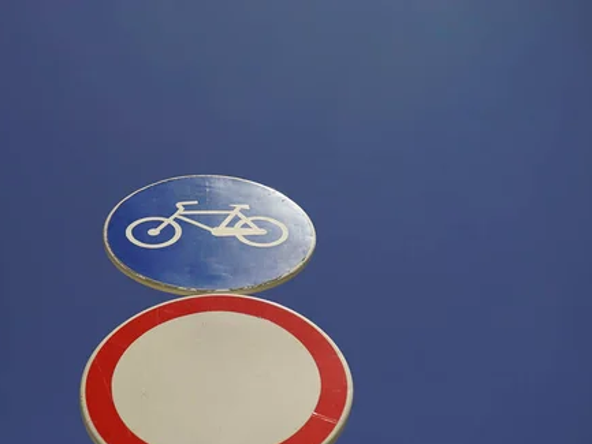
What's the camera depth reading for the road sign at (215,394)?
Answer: Roughly 2.11 metres.
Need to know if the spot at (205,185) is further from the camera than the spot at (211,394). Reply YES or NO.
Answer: YES.
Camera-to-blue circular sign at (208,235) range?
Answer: 2.79 metres.
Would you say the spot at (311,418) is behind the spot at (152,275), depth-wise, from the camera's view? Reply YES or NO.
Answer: NO.
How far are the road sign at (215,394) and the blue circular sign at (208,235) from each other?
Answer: Approximately 0.77 metres.
